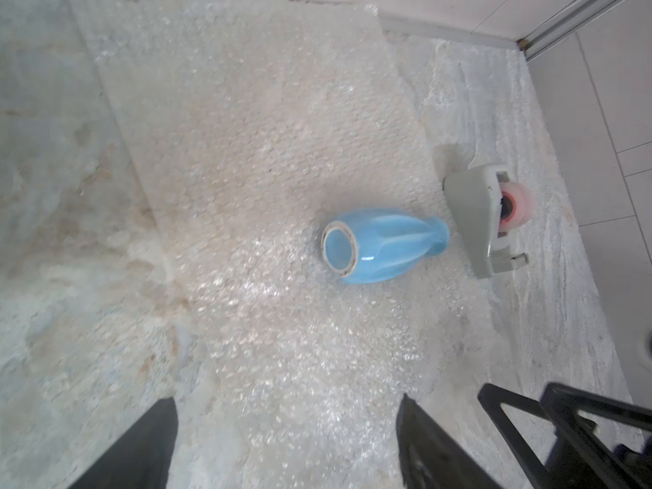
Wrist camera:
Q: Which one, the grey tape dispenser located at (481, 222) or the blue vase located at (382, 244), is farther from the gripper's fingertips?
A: the grey tape dispenser
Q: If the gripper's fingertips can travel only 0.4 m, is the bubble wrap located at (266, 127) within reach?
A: yes
